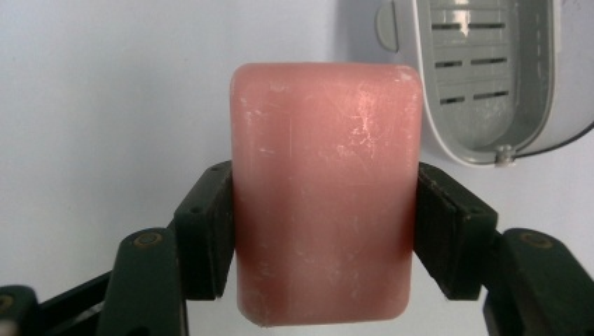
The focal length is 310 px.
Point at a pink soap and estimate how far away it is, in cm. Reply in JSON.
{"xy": [325, 192], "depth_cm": 8.2}
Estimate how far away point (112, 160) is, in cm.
16.0
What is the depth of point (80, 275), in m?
0.164
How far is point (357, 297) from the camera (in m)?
0.088
